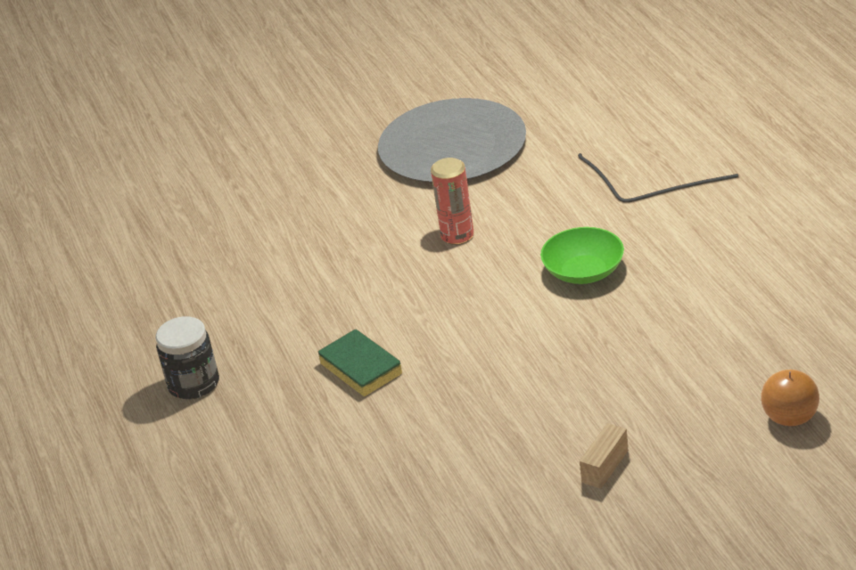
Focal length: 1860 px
Operator: how much farther is pixel x=119, y=203 compared to the jar at x=186, y=358
Measure in m.
Robot: approx. 0.48 m
Operator: the camera and the plate at x=452, y=135 more than 2 m apart?
Robot: yes
Operator: Estimate, in the real 3D scene, the distance from the plate at x=452, y=135 to the bowl at x=582, y=254. Measure in m.
Robot: approx. 0.42 m
Operator: Please tell me the depth of the bowl at x=582, y=254 as seen from the camera. Measure in m.
Robot: approx. 2.85 m
Operator: I'd like to know the distance between the jar at x=186, y=358 and pixel x=389, y=357. Measure in m.
Robot: approx. 0.29 m
Operator: Say the depth of pixel x=340, y=375. Measure in m.
Robot: approx. 2.68 m
